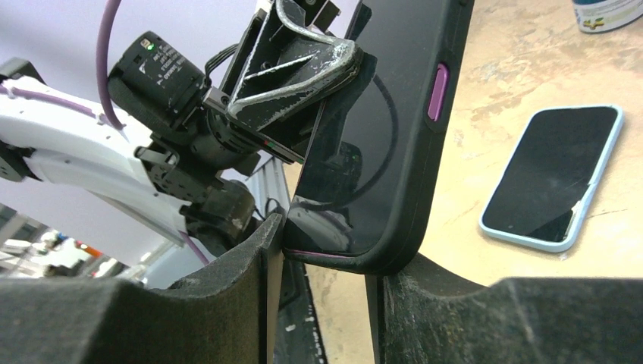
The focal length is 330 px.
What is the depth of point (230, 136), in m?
0.248
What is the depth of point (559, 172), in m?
0.283
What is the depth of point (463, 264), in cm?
30.2
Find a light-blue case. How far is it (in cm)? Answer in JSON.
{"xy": [550, 178], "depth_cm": 28.5}
